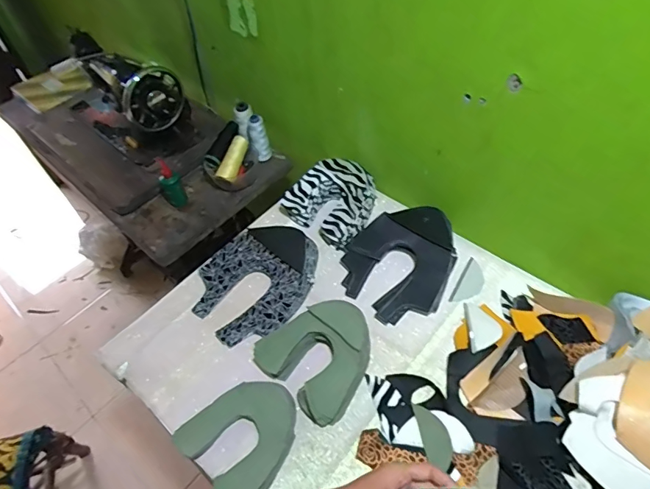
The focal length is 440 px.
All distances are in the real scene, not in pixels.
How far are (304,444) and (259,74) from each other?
0.728m

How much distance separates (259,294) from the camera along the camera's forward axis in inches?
31.06

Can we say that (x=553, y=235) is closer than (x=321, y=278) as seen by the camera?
Yes

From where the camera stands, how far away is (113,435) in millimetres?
1356

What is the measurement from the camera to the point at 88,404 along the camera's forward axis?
1.397m

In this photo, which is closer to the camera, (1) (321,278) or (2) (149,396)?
(2) (149,396)

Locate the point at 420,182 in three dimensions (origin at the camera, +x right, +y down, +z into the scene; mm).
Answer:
(187, -122, 861)

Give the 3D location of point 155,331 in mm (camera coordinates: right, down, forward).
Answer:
(-300, 154, 768)

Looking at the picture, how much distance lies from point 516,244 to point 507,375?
0.253 metres

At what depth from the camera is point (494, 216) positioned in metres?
0.794

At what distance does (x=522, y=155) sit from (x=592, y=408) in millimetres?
353

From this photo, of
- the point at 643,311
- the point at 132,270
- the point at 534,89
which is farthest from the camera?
the point at 132,270

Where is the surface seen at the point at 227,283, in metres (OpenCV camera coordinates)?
(-0.181, 0.073, 0.810)

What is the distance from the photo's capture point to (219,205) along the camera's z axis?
3.223ft

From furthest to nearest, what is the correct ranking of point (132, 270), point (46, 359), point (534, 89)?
1. point (132, 270)
2. point (46, 359)
3. point (534, 89)

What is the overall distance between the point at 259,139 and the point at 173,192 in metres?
0.224

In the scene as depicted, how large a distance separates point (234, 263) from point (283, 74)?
0.403m

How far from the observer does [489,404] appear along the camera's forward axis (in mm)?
662

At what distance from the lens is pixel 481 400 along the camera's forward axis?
665 millimetres

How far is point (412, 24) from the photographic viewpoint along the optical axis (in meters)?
0.648

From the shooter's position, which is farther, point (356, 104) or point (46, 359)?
point (46, 359)

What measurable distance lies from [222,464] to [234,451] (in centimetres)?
2.2

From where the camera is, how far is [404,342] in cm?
74.5
